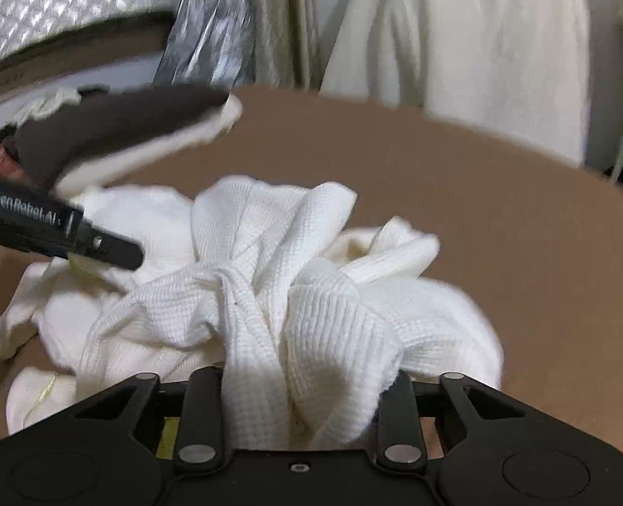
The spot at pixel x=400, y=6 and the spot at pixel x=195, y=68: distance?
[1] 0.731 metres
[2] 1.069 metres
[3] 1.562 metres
[1]
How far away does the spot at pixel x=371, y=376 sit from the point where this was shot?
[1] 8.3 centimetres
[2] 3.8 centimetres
[1]
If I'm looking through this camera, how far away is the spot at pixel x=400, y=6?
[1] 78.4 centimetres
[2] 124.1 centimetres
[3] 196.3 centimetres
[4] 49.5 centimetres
[1]
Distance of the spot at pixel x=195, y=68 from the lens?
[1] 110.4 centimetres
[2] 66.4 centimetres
[1]
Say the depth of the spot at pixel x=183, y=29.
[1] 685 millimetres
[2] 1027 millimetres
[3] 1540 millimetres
[2]
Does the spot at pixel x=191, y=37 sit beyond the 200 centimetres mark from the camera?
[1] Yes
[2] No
[2]
